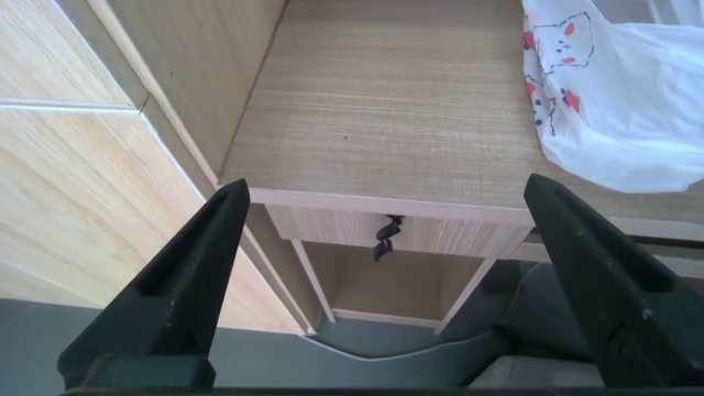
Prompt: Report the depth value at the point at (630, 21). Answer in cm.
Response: 28.6 centimetres

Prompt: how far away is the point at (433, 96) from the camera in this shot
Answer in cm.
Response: 39.4 centimetres

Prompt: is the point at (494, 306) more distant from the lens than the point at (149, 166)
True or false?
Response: true

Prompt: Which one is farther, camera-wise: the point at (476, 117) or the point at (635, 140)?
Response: the point at (476, 117)

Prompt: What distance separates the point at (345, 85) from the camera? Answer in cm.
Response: 40.8 centimetres

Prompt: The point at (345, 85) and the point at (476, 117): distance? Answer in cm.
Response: 14.7 centimetres

